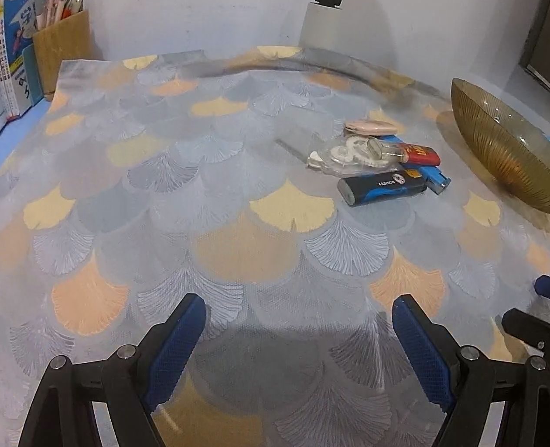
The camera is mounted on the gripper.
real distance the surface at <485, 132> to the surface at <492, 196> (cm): 6.9
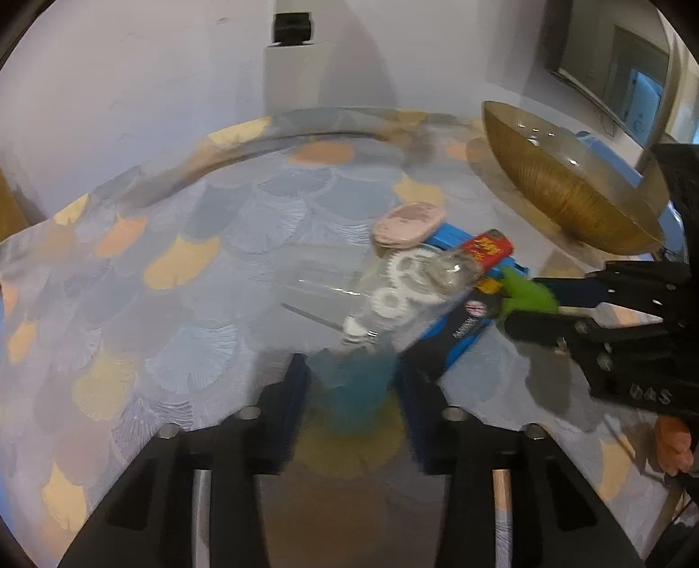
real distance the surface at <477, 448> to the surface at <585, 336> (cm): 7.7
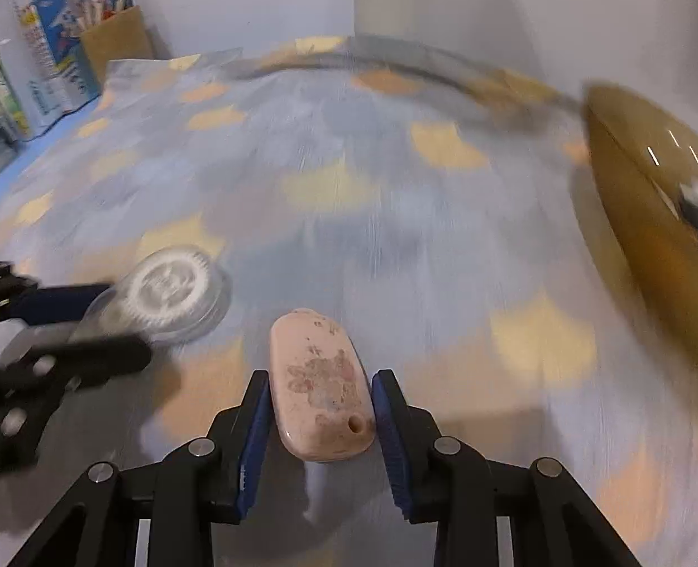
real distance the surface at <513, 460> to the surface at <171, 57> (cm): 57.5
